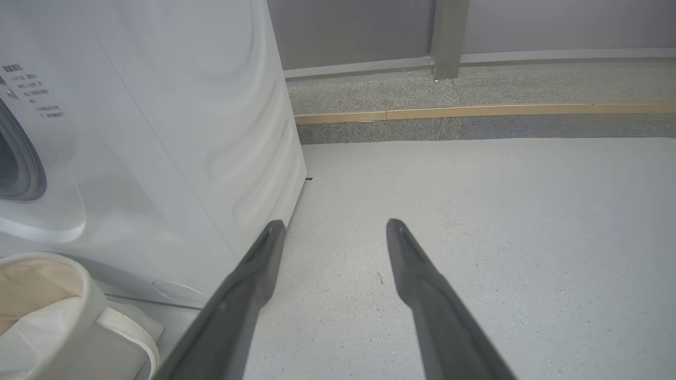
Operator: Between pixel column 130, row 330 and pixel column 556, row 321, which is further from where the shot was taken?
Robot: pixel column 556, row 321
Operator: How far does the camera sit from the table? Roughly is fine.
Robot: I don't see any table in this image.
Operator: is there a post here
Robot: yes
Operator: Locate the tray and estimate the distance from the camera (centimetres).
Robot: I can't spot any tray.
